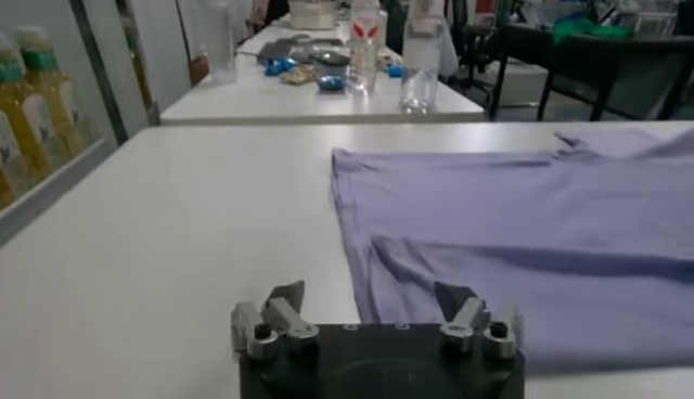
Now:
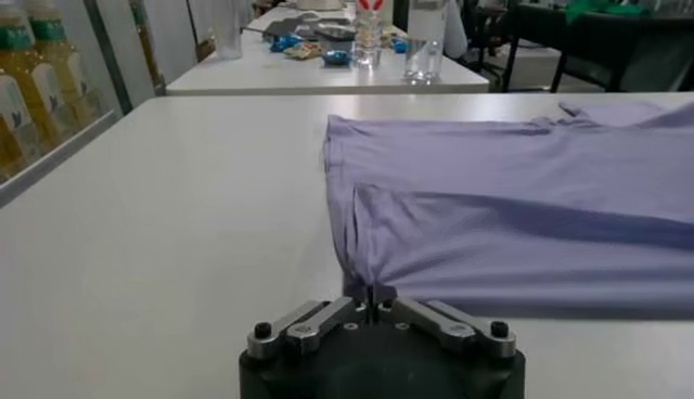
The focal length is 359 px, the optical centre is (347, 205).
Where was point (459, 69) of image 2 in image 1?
[454, 97]
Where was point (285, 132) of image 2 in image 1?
[283, 166]
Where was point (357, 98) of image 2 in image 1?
[354, 127]
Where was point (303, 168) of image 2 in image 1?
[302, 207]
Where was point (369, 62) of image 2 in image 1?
[363, 87]
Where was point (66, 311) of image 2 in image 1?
[54, 382]
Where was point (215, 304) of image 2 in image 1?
[215, 369]
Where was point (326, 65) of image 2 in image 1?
[322, 91]
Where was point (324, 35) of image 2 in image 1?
[319, 59]
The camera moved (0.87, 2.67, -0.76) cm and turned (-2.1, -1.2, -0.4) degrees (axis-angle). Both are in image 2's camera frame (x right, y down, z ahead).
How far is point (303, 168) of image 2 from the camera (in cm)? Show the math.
Match in image 1: (302, 207)
Lens distortion: small
Without the rotation = (302, 207) rotated by (2.1, 1.2, 0.4) degrees = (310, 194)
Shift in y = 194 - 168 = 26 px
Pixels from centre = 194 - 205 = -11 px
Depth = (focal length * move down - pixels from centre * move ahead) / shift = (359 * 2.67 - (-11) * (-0.76)) / 26 = (958.53 - 8.36) / 26 = 950.17 / 26 = 36.5 cm
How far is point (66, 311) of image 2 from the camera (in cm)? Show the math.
Match in image 1: (54, 382)
Lens distortion: small
Without the rotation = (54, 382) rotated by (2.1, 1.2, 0.4) degrees = (70, 361)
Shift in y = 361 - 311 = 50 px
Pixels from centre = 361 - 205 = 156 px
Depth = (focal length * move down - pixels from centre * move ahead) / shift = (359 * 2.67 - 156 * (-0.76)) / 50 = (958.53 - (-118.56)) / 50 = 1077.09 / 50 = 21.5 cm
